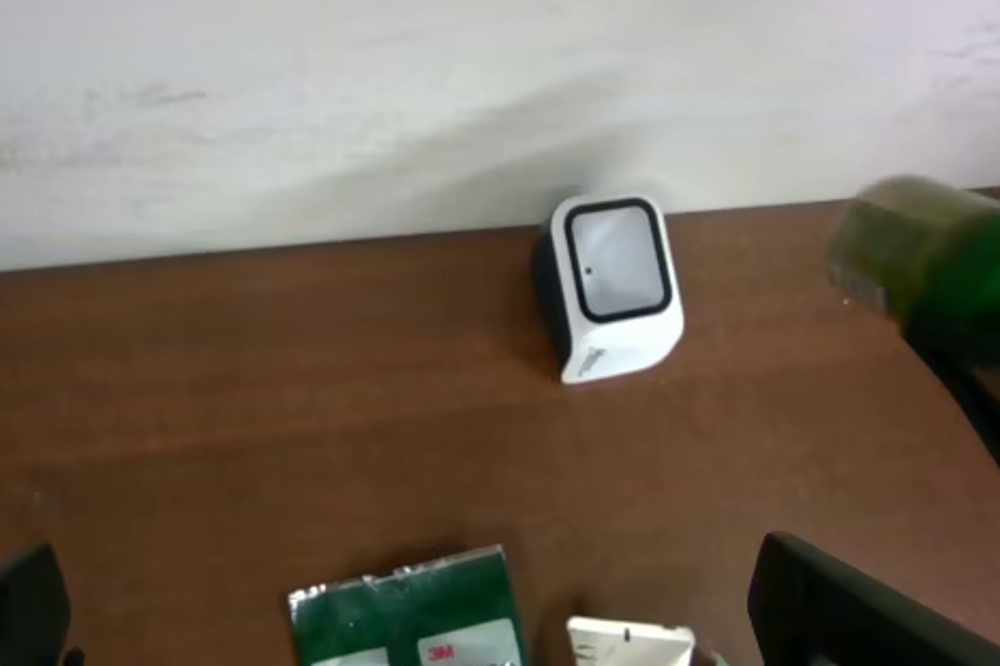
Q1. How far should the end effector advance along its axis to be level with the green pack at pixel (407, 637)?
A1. 238 mm

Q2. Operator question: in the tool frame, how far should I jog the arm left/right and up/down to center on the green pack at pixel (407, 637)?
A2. left by 3 mm, down by 292 mm

